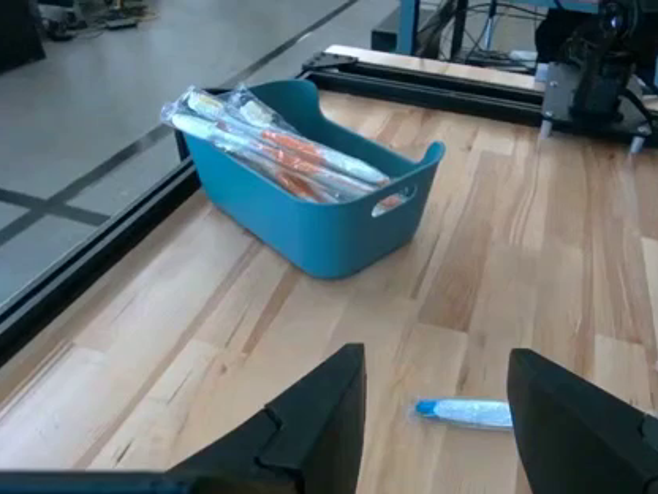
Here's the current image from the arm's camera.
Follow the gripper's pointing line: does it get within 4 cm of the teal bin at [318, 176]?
no

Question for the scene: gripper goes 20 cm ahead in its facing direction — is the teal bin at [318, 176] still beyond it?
yes

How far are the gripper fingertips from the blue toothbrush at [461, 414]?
0.209 m

